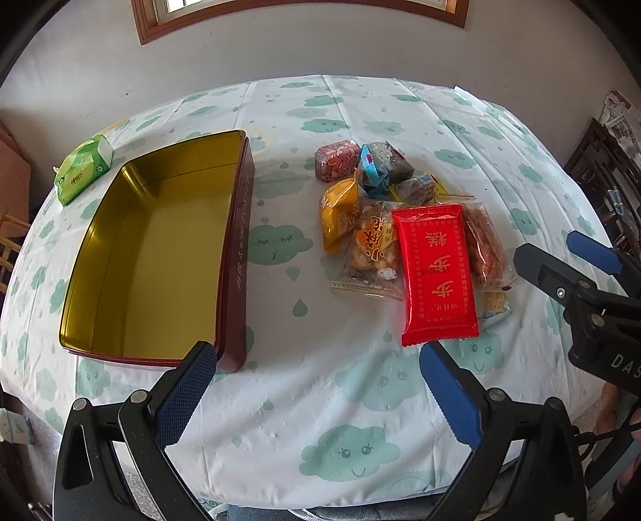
Which would the camera see as farther away: the tin at <161, 256> or pixel <141, 448>?
1. pixel <141, 448> 2. the tin at <161, 256>
Answer: 2
Which would the camera see as farther away: pixel <170, 422> or pixel <290, 461>?
1. pixel <170, 422> 2. pixel <290, 461>
Answer: 2
Which would the camera see as farther away: pixel <447, 82> or pixel <212, 391>?
1. pixel <447, 82> 2. pixel <212, 391>
Answer: 1
Which would the camera see as farther away: pixel <286, 376> or pixel <427, 81>?
1. pixel <286, 376> 2. pixel <427, 81>
Answer: 2
